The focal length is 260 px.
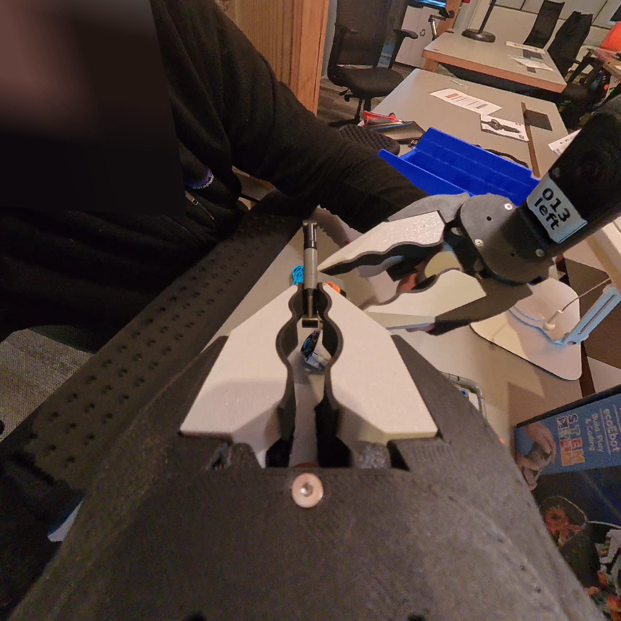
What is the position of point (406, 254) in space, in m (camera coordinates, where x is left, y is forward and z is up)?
(-0.071, 0.191, 0.041)

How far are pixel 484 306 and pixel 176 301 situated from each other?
1.156 feet

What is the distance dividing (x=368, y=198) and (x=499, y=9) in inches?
306.56

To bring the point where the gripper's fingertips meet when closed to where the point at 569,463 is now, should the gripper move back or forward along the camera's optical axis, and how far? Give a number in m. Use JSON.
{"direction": "forward", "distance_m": 0.089}

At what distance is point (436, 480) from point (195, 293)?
1.227 feet

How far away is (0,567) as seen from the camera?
192mm

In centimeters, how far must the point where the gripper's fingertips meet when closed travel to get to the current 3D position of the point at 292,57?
78.0

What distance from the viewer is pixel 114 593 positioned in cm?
3.8

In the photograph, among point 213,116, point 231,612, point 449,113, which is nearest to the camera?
point 231,612

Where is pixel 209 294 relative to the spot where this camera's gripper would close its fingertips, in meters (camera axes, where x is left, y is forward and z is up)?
(0.145, 0.220, 0.009)

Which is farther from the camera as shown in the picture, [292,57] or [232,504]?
[292,57]

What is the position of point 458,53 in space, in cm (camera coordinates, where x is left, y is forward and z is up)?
(-85.1, 149.8, 148.0)

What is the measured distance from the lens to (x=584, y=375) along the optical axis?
0.388 m

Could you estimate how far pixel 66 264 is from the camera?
0.885ft

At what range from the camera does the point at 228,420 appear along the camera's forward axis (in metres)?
0.066

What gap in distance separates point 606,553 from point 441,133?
0.736m

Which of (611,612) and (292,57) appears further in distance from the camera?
(292,57)

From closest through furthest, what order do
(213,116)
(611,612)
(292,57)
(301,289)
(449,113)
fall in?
1. (301,289)
2. (611,612)
3. (213,116)
4. (292,57)
5. (449,113)

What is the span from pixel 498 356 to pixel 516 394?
5.7 cm

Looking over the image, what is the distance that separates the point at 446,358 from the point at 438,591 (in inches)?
15.16

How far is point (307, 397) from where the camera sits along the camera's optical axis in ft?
1.063

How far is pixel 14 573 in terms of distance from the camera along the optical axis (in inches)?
7.66

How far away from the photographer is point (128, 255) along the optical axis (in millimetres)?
308

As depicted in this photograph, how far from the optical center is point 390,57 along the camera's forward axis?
217.7cm

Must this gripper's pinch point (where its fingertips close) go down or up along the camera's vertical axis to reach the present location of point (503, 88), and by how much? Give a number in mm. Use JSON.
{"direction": "up", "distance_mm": 1254}

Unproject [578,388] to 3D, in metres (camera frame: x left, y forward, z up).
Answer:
(-0.383, 0.373, -0.112)

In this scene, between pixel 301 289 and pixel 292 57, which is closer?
pixel 301 289
